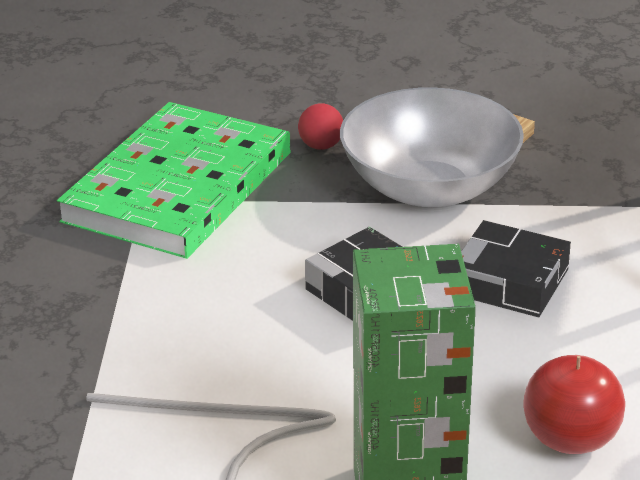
camera to point (406, 315) distance pls
About 3 feet from the camera.
Is the book at (175, 179) less than 8.4 feet away from where the picture was taken?
Yes
What's the camera's distance to the ball at (320, 126)?
Estimated at 5 feet.
